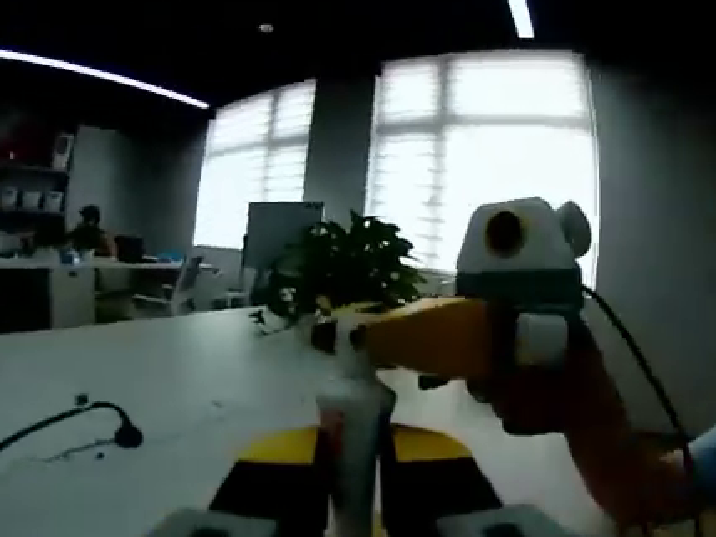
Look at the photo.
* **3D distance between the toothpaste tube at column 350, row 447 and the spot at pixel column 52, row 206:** 521.2cm.
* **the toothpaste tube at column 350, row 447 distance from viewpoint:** 9.6cm.
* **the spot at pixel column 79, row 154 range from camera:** 356.1cm.
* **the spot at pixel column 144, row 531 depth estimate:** 20.2cm.
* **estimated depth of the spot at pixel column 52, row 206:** 329.5cm.
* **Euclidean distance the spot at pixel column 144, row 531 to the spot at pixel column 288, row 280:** 76.3cm.
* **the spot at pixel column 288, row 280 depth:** 93.8cm.
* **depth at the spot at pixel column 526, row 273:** 18.2cm.
